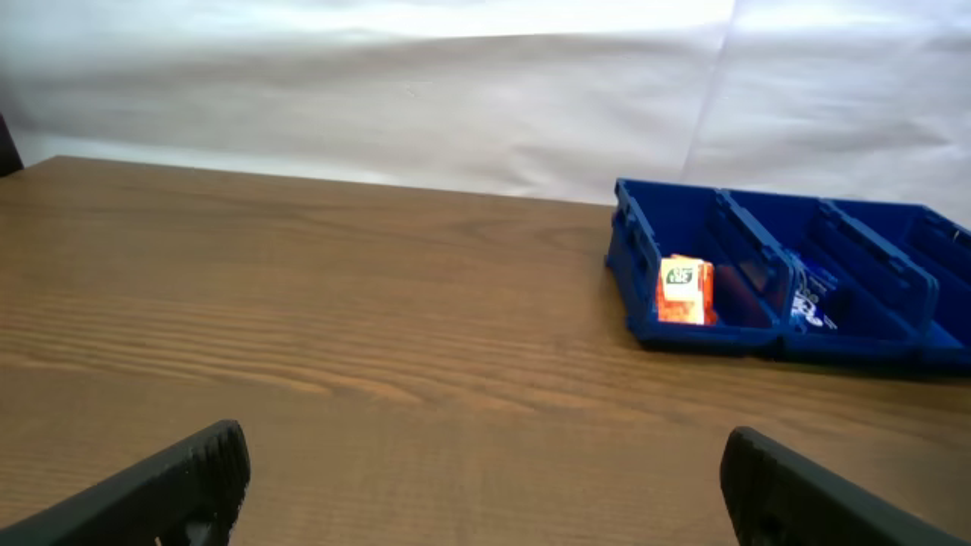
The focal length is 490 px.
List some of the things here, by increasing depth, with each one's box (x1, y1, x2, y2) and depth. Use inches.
- blue plastic bin: [730, 191, 938, 362], 14.5 in
- orange tic tac box: [655, 255, 716, 325], 14.9 in
- blue snack package: [787, 250, 848, 332], 16.3 in
- blue plastic bin: [834, 200, 971, 370], 16.7 in
- blue plastic bin: [607, 179, 792, 353], 18.5 in

